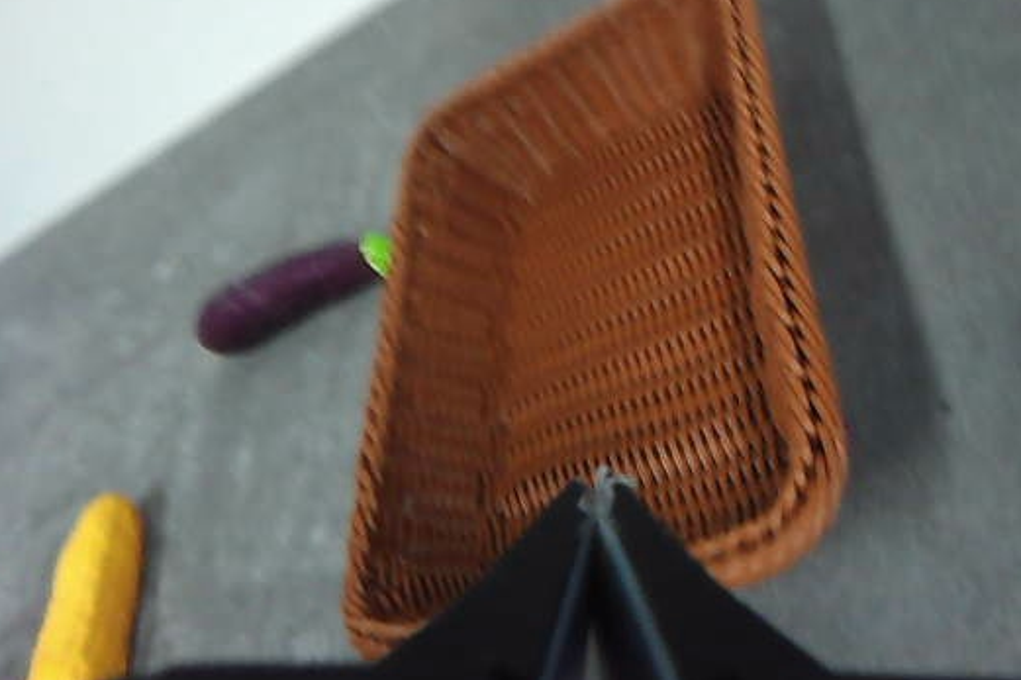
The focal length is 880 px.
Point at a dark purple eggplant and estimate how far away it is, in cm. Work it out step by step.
Position in the image: (287, 291)
Endpoints: (268, 267), (295, 321)
Apparent size = √((295 − 268)² + (321 − 267)²) = 60 px
Physical size ≈ 3.6 cm
Distance = focal length × physical size / apparent size = 880 × 3.6 / 60 = 52.8 cm
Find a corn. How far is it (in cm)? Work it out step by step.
Position in the image: (87, 630)
Endpoints: (50, 599), (132, 620)
Apparent size = √((132 − 50)² + (620 − 599)²) = 85 px
Physical size ≈ 4.5 cm
Distance = focal length × physical size / apparent size = 880 × 4.5 / 85 = 46.6 cm
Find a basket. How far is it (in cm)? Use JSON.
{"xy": [600, 302], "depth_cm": 39.6}
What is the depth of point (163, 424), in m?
0.576
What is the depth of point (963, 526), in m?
0.279
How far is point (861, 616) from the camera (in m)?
0.282
